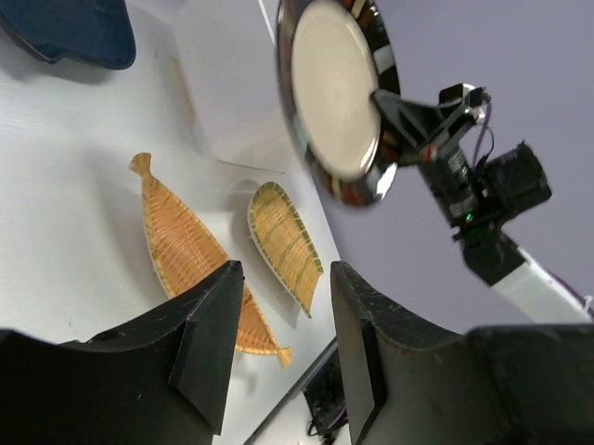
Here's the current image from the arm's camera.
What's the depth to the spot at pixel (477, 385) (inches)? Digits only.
1.3
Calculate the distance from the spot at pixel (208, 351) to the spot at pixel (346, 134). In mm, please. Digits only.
309
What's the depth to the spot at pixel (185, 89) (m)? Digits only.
0.528
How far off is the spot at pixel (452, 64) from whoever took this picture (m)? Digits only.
0.763
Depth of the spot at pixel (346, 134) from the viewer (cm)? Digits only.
36.6
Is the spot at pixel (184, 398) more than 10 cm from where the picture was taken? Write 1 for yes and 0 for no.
0
